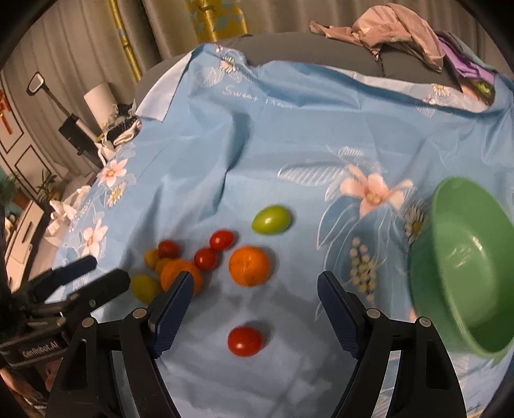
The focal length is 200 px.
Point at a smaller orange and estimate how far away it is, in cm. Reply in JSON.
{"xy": [250, 265], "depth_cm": 18.0}
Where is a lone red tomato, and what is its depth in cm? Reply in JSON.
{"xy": [245, 341], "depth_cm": 14.5}
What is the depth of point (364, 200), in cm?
21.0
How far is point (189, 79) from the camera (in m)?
0.395
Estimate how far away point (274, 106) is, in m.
0.423
